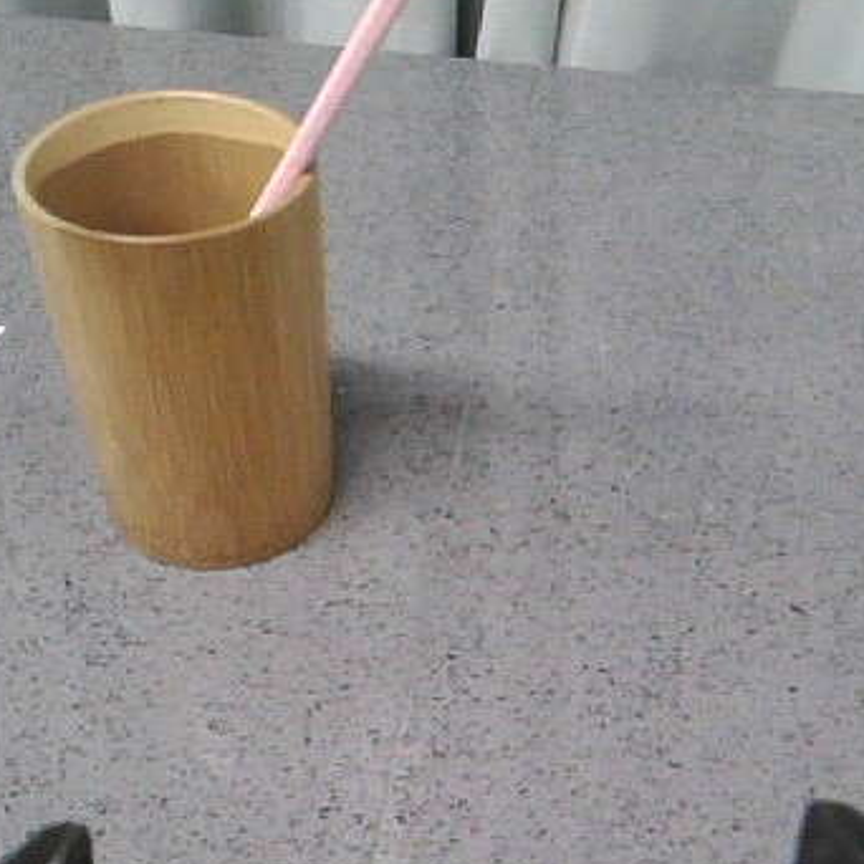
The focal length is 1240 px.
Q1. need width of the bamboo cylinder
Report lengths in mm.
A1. I'd estimate 78 mm.

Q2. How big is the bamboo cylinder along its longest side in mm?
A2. 146 mm.

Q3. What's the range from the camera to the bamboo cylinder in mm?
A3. 333 mm from the camera.

